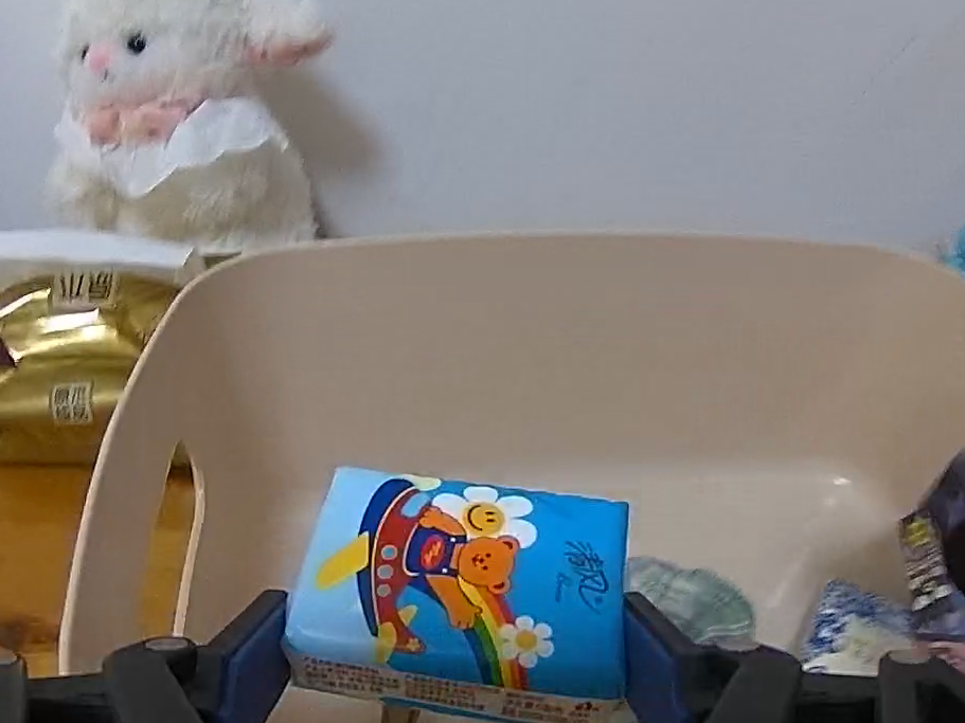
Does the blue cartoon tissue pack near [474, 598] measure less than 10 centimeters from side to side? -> yes
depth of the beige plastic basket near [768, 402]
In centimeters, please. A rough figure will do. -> Roughly 32 centimeters.
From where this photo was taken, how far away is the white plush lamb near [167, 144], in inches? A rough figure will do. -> Its depth is about 14 inches.
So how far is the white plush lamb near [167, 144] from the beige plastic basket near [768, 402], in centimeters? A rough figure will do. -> About 31 centimeters apart.
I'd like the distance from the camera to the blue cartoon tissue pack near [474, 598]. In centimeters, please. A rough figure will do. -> I'd estimate 14 centimeters.
